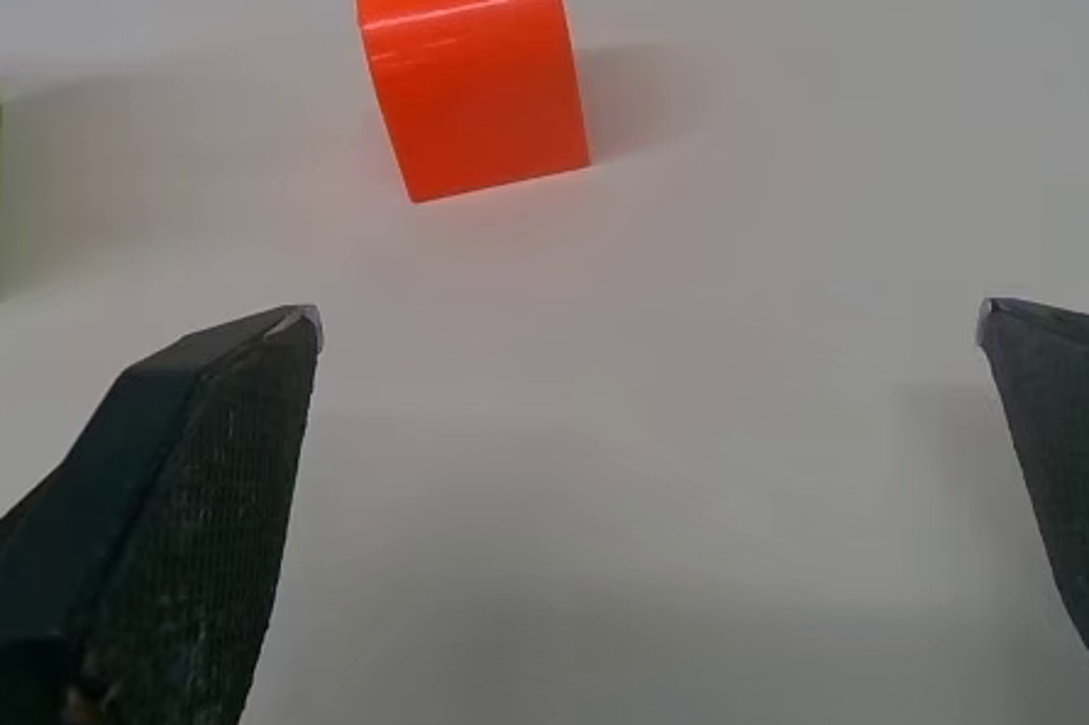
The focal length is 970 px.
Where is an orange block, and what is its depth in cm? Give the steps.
Location: (472, 62)
Edges: (373, 87), (572, 46)
Apparent size = sqrt((572 - 373)^2 + (87 - 46)^2) = 203 px
Physical size ≈ 3.3 cm
Depth = focal length * physical size / apparent size = 970 * 3.3 / 203 = 15.8 cm
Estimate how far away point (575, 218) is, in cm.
15.5
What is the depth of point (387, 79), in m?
0.154
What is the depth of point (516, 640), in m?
0.097
